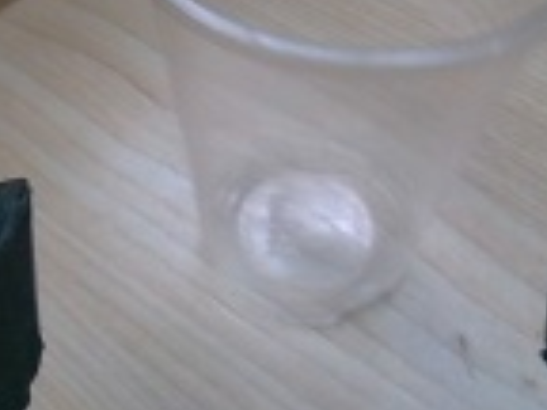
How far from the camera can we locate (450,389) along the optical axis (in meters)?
0.178

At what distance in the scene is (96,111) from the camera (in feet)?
0.700

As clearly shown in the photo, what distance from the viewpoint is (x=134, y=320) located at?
0.182 meters

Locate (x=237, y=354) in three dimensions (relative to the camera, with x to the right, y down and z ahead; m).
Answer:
(-0.008, 0.032, 0.179)

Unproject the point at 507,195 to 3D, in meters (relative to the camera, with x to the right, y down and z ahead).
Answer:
(0.057, -0.003, 0.206)

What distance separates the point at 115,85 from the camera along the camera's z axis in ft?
0.717

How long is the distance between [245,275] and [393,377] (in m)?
0.038

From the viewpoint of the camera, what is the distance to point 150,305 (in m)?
0.184

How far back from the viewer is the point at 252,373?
0.177 meters

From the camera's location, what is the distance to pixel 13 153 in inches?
8.04

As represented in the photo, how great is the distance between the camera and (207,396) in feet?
0.569

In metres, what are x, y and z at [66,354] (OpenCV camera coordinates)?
(-0.045, 0.032, 0.177)

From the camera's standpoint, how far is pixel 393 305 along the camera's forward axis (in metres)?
0.188
